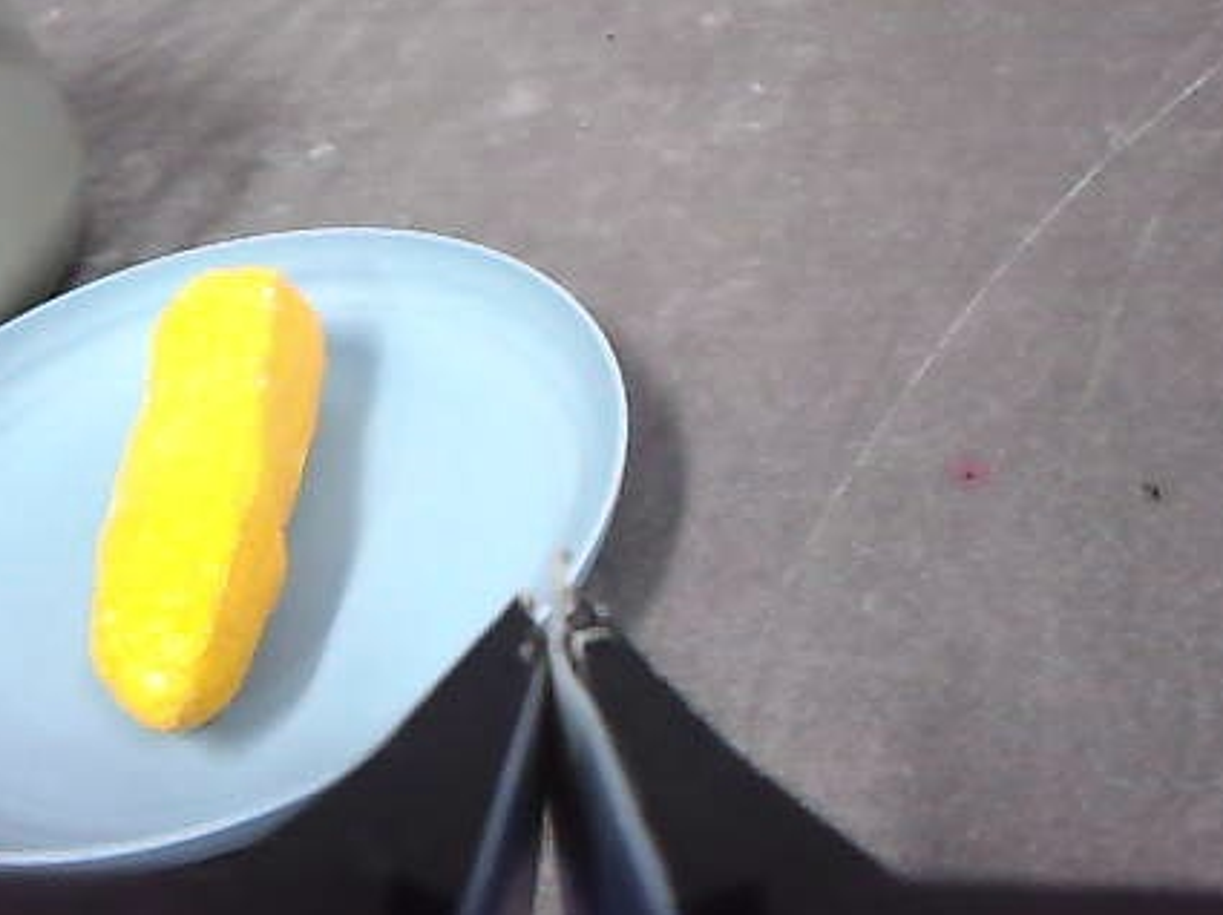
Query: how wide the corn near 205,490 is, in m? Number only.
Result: 0.040
